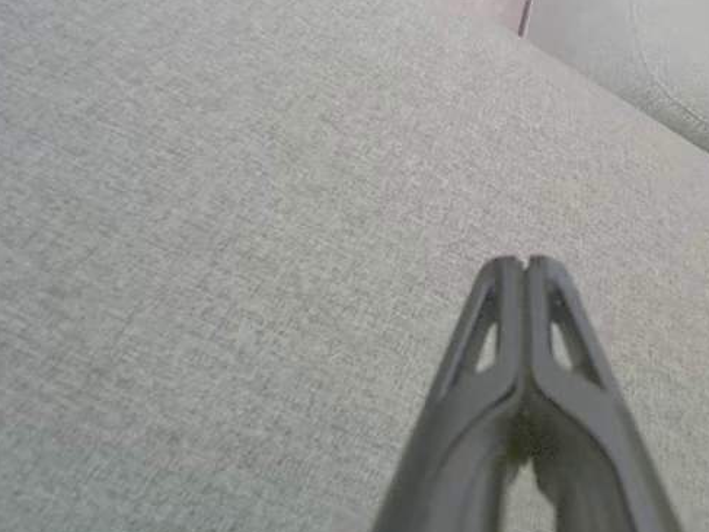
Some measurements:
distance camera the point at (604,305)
23.9 cm.

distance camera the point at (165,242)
19.0 cm.

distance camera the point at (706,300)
26.4 cm.

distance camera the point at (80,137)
20.4 cm.

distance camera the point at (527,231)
25.1 cm.

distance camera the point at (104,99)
21.7 cm.

